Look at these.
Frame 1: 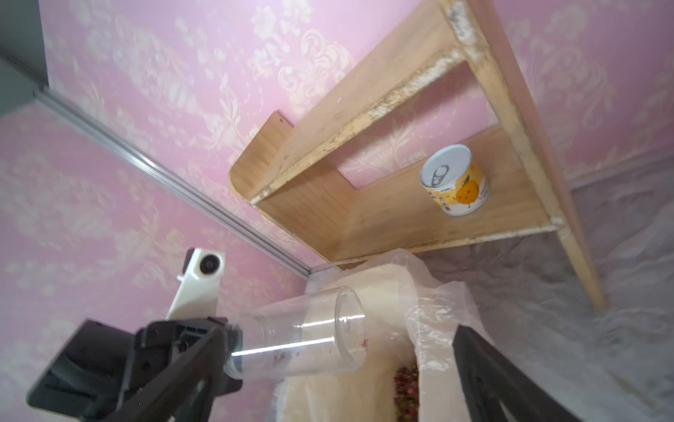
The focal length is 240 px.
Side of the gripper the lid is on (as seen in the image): right
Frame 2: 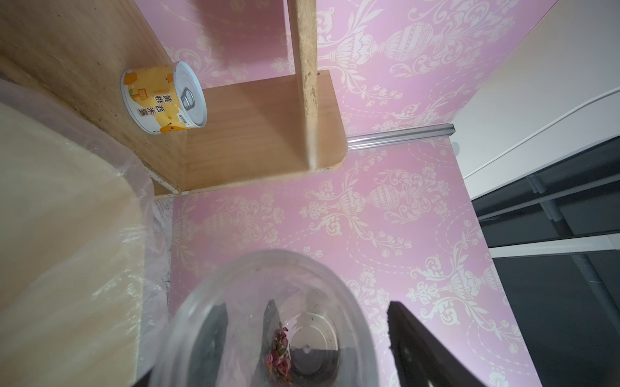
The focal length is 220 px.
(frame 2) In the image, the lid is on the left.
